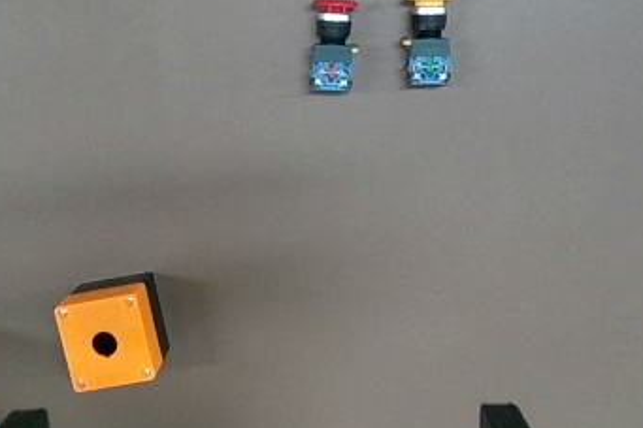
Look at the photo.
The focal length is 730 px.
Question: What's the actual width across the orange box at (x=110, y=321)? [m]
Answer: 0.08 meters

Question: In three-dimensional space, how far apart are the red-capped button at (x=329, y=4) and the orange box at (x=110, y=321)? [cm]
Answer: 32 centimeters

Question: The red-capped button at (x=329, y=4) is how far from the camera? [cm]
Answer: 60 centimeters

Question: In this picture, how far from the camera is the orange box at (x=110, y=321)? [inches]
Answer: 24 inches

